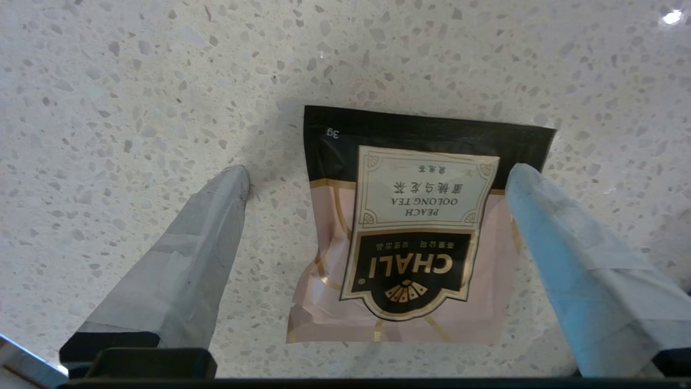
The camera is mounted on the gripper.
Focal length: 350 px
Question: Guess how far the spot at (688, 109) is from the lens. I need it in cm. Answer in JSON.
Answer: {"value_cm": 10.4}

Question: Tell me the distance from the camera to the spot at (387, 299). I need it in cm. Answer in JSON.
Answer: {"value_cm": 11.4}

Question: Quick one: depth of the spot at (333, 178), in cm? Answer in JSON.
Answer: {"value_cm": 10.7}

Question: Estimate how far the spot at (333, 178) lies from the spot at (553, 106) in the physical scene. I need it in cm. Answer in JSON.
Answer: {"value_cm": 6.8}

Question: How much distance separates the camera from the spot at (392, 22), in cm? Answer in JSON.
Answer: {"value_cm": 9.4}

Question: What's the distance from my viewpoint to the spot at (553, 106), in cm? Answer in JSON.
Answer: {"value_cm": 10.3}

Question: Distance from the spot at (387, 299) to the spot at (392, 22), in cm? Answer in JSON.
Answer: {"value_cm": 8.2}

